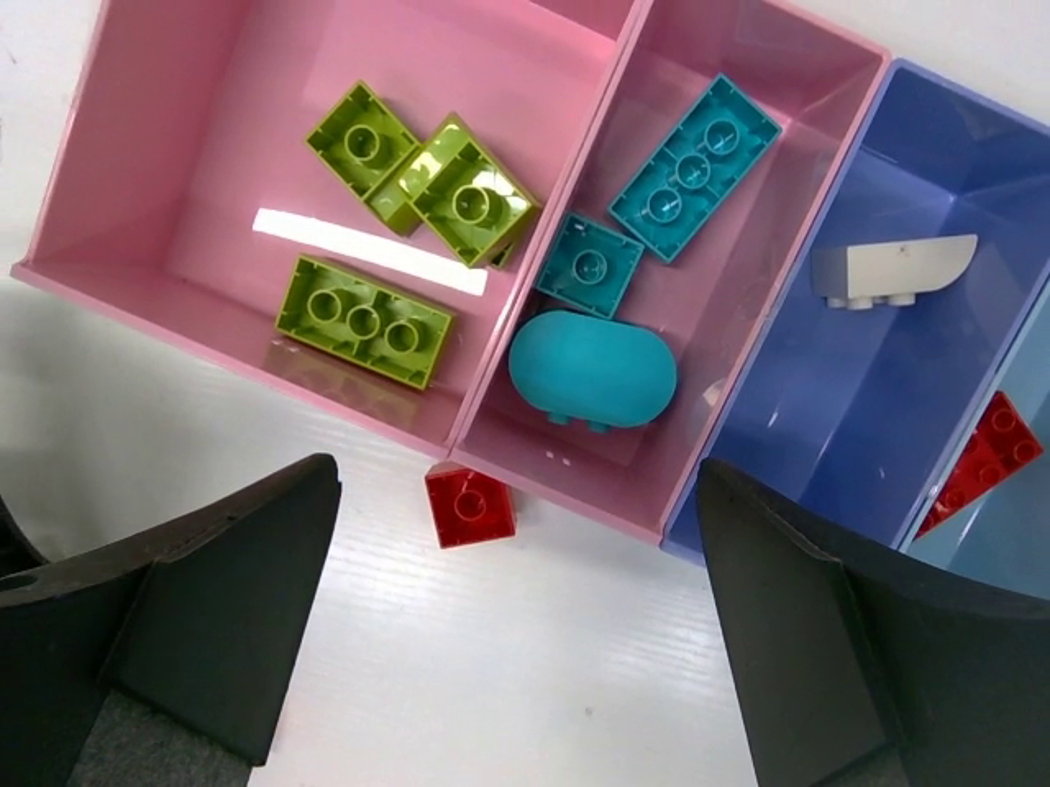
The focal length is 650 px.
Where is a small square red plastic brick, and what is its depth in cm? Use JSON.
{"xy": [471, 507], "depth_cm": 26.4}
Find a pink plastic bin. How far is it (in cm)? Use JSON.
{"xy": [187, 197], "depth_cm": 26.3}
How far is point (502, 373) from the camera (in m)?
0.271
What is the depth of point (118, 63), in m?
0.202
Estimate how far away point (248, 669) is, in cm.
10.5
